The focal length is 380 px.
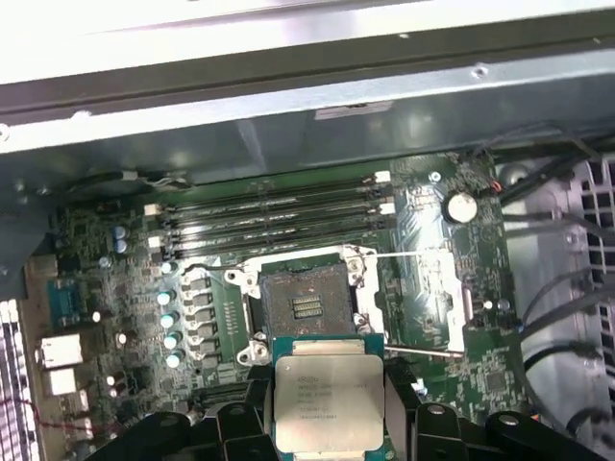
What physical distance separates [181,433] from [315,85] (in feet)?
0.331

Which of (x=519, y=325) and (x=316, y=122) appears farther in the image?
(x=519, y=325)

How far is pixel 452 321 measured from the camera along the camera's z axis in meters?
0.214

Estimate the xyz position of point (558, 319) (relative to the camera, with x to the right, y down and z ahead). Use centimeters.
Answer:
(14.3, 4.8, 21.4)

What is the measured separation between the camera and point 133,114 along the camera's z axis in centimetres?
10.7

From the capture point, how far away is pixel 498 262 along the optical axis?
26.4cm

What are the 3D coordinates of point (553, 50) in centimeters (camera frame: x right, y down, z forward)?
(7.3, -5.5, 11.2)

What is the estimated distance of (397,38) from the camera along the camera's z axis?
109mm

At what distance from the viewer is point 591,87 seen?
15.0 cm

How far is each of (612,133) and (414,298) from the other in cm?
17.7

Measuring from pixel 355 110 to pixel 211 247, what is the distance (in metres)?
0.144

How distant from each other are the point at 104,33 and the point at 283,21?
0.129 meters

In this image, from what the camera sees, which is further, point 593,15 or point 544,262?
point 544,262

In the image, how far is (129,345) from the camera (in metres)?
0.253

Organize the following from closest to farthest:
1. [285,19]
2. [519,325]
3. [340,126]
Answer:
[340,126], [519,325], [285,19]

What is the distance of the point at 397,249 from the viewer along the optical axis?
0.855 ft

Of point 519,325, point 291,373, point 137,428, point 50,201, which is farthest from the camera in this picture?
point 519,325

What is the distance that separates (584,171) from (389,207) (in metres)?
0.147

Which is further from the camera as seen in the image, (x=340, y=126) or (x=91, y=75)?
(x=340, y=126)

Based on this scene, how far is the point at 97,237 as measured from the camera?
0.254 meters

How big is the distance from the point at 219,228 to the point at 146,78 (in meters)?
0.155

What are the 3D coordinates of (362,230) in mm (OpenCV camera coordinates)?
(37, -3, 256)

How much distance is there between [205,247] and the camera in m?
0.254
